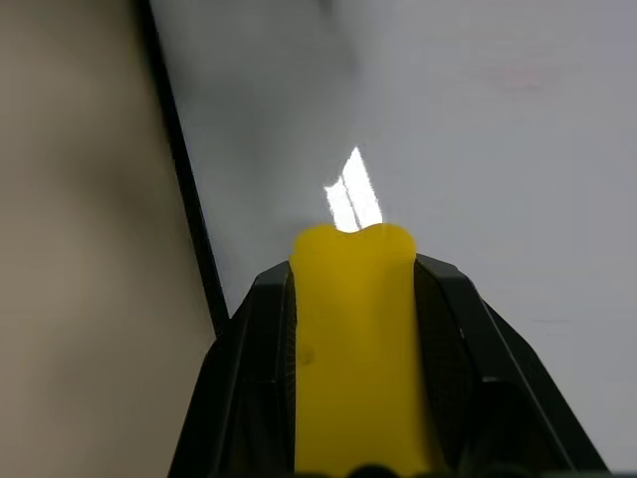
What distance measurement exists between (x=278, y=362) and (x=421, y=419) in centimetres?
3.3

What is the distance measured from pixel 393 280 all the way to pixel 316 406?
3.2cm

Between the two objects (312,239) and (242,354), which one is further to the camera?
(312,239)

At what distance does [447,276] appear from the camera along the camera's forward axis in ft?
0.259

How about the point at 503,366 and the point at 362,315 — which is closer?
the point at 503,366

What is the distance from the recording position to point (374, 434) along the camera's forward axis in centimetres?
7.4

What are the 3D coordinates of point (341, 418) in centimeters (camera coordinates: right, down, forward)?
(0.6, 3.5, 7.5)

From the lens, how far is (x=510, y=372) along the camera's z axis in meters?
0.061

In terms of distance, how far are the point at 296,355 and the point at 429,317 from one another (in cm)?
2.8

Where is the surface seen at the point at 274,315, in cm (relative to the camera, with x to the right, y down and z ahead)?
(-0.7, 1.4, 7.2)

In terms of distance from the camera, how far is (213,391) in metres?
0.061

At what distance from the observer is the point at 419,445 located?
0.073 m

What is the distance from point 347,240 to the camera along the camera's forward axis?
0.307 ft

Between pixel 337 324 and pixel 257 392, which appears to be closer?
pixel 257 392

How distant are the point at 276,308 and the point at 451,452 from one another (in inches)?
1.55

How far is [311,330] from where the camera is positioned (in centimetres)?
8.4

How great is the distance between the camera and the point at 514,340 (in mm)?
66

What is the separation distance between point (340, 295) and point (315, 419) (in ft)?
0.086

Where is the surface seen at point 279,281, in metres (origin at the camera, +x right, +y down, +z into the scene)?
(-0.007, 0.009, 0.083)

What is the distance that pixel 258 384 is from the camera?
0.060 meters

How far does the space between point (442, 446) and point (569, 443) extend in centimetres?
2.2
